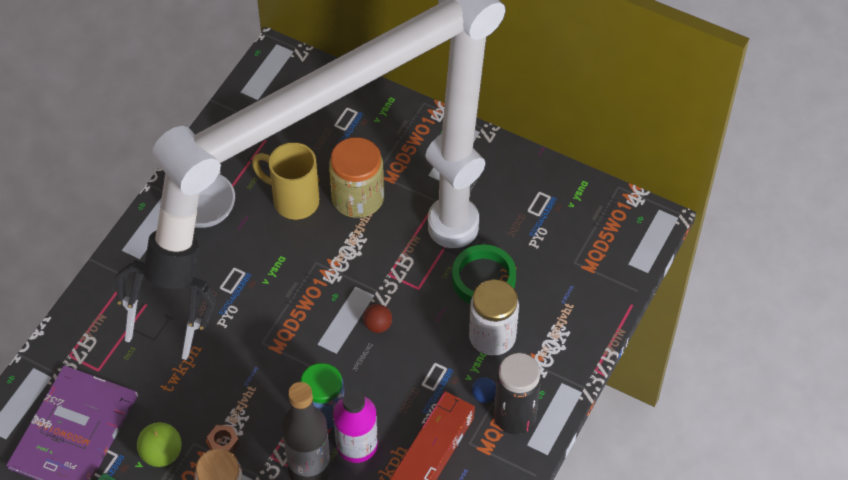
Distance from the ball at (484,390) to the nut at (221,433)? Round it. 0.4 m
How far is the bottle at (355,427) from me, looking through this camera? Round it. 2.4 m
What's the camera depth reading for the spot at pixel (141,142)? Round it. 3.6 m
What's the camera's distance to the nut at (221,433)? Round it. 2.5 m
